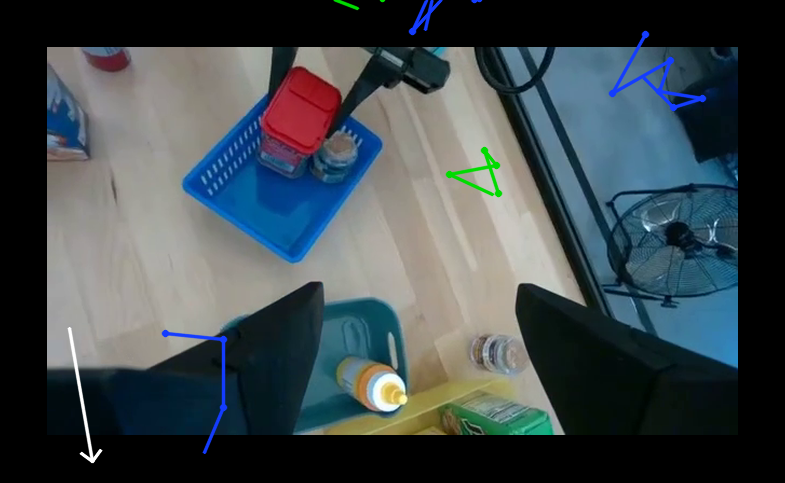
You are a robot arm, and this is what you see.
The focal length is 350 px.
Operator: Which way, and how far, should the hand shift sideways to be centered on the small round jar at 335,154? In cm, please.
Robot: Left: 6.3 centimetres
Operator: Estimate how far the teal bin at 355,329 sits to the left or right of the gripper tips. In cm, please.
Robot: Left: 4.7 centimetres
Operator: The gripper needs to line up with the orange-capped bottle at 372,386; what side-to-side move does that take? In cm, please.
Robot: Left: 2.5 centimetres
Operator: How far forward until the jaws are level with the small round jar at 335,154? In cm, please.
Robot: 24.2 centimetres
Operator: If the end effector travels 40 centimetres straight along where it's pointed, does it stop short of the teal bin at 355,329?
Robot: No
